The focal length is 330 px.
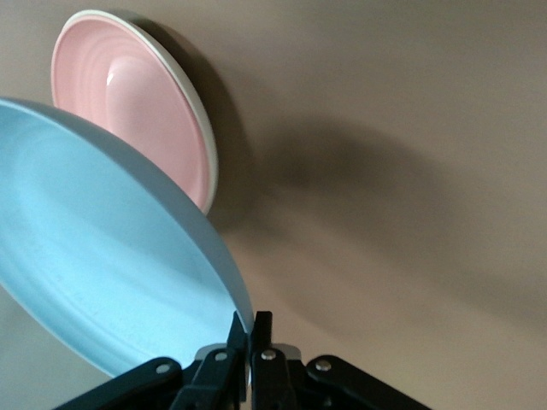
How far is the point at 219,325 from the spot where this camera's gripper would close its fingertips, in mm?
25

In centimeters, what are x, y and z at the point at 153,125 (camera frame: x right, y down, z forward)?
(-11.2, -7.4, 30.1)

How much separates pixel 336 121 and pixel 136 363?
203mm

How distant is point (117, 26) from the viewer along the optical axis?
9.73 inches

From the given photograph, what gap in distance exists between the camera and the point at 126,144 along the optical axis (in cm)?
12.5

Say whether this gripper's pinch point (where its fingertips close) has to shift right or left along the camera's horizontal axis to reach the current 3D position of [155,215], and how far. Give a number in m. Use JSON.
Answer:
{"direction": "left", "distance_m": 0.046}

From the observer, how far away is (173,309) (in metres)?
0.19

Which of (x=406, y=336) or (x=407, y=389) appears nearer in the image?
(x=406, y=336)

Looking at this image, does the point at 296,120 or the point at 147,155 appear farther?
the point at 147,155

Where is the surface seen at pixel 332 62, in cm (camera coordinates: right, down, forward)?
(3.3, -8.4, 19.2)

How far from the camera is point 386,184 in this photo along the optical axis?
0.21m

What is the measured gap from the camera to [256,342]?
0.13 metres

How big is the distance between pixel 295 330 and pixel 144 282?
197 mm

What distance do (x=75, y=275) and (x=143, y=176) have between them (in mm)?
128

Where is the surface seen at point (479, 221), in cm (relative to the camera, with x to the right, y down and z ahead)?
(11.6, 0.9, 18.7)

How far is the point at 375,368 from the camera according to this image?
0.968 ft

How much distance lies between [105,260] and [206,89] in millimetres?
145

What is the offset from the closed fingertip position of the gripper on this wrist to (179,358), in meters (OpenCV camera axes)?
(-0.048, 0.033, 0.037)

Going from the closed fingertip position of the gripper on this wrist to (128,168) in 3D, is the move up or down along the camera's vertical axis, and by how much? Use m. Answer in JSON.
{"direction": "up", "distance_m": 0.073}

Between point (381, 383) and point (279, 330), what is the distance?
0.27m

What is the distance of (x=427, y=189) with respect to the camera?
0.641 ft

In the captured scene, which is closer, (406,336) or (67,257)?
(67,257)

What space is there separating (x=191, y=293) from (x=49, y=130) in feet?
0.34

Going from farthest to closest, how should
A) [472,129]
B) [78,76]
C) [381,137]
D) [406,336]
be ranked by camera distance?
[78,76], [406,336], [381,137], [472,129]

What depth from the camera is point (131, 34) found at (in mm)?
239

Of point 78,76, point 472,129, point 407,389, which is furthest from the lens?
point 78,76

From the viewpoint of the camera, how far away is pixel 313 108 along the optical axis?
21.3 centimetres
